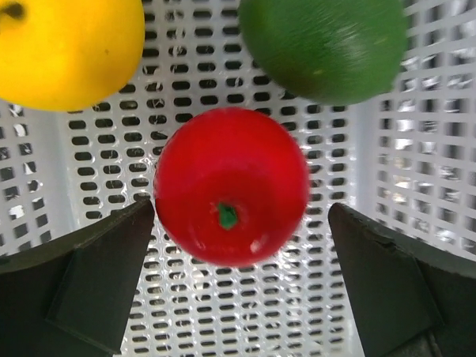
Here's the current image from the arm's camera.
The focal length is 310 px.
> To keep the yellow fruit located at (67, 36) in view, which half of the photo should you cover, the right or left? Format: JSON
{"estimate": "right"}
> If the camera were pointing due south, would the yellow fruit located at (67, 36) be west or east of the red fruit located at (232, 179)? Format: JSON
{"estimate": "east"}
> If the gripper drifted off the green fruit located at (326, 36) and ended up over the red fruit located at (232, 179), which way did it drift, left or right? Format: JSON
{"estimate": "left"}
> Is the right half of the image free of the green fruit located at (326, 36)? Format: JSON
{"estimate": "no"}
